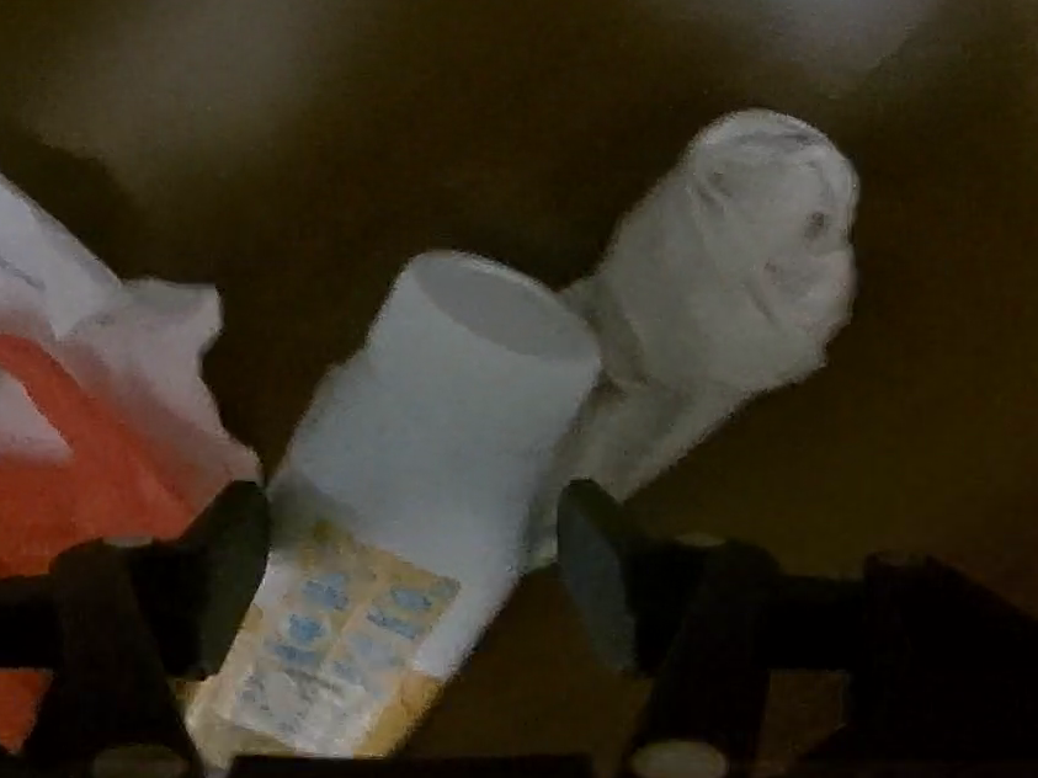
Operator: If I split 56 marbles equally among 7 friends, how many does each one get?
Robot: 8 marbles each
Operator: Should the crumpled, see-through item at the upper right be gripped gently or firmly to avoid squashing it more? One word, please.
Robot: Gently
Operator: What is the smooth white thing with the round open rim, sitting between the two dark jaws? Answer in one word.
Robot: Cup
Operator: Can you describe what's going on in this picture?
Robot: Two dark gripper jaws reach in from the bottom of a dim, slightly blurry view, on either side of a white cylindrical item and something with a yellow and blue printed pattern. A crumpled, pale translucent item lies behind them, and something red and white is at the left. The background is a plain dark brown.
Operator: How wide is the item at column 741, row 289 where the fingers would close on it in centimeters?
Robot: Approximately 4.3 cm.
